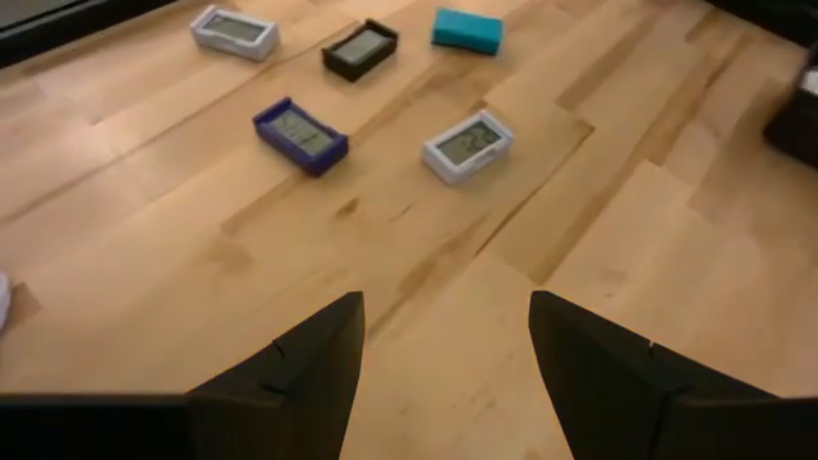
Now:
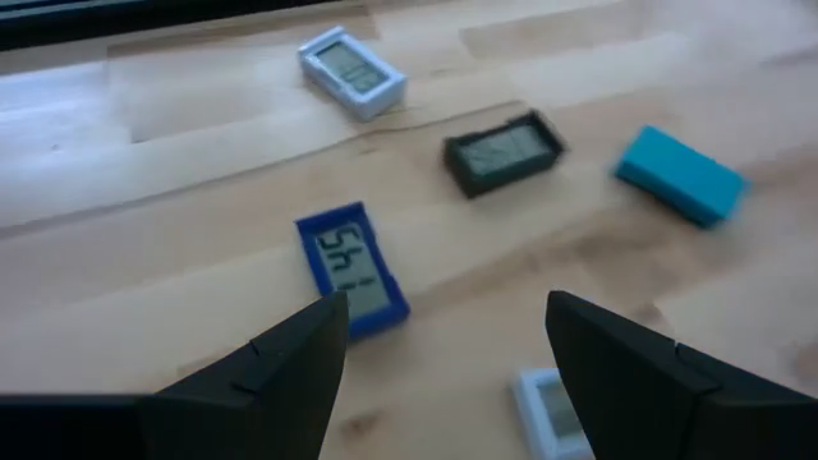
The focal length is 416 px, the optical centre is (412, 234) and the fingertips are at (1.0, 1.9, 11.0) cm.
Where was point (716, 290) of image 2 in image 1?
[512, 82]
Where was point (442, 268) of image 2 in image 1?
[356, 121]
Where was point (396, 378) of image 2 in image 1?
[357, 180]
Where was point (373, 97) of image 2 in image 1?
[262, 40]
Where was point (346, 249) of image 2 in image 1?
[292, 125]
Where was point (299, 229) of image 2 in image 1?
[255, 124]
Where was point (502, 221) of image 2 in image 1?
[379, 86]
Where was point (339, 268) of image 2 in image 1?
[294, 135]
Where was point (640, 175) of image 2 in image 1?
[445, 35]
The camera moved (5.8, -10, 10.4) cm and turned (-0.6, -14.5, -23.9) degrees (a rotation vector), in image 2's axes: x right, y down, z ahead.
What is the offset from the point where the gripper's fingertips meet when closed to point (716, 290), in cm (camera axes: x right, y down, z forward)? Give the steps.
Same point in image 1: (512, 82)
Lens distortion: small
Without the rotation = (512, 82) rotated by (0.6, 14.5, 23.9) degrees = (695, 142)
Shift in y = 142 - 290 = -148 px
Pixels from centre = 142 - 234 = -92 px
Depth = (focal length * move down - pixels from centre * move ahead) / shift = (416 * (-10) - (-92) * 10.4) / (-148) = (-4160 - (-956.8)) / (-148) = -3203.2 / (-148) = 21.6 cm
Right of the camera ≈ 16.0 cm
Down from the camera ≈ 3.0 cm
From the fingertips = (right, down, depth) - fingertips = (16.0, 3.0, 21.6) - (1.0, 1.9, 11.0) = (15.0, 1.1, 10.6) cm
Between the fingers? no
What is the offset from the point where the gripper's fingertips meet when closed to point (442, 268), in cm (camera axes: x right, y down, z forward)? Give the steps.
Same point in image 1: (356, 121)
Lens distortion: small
Without the rotation = (356, 121) rotated by (0.6, 14.5, 23.9) degrees = (511, 124)
Shift in y = 124 - 268 = -144 px
Pixels from centre = 124 - 234 = -110 px
Depth = (focal length * move down - pixels from centre * move ahead) / shift = (416 * (-10) - (-110) * 10.4) / (-144) = (-4160 - (-1144)) / (-144) = -3016 / (-144) = 20.9 cm
Right of the camera = (x - centre x) * depth / focal length = (442 - 412) * 20.9 / 416 = 1.5 cm
Down from the camera = (y - centre y) * depth / focal length = (268 - 234) * 20.9 / 416 = 1.7 cm
From the fingertips = (right, down, depth) - fingertips = (1.5, 1.7, 20.9) - (1.0, 1.9, 11.0) = (0.5, -0.2, 9.9) cm
Between the fingers? no
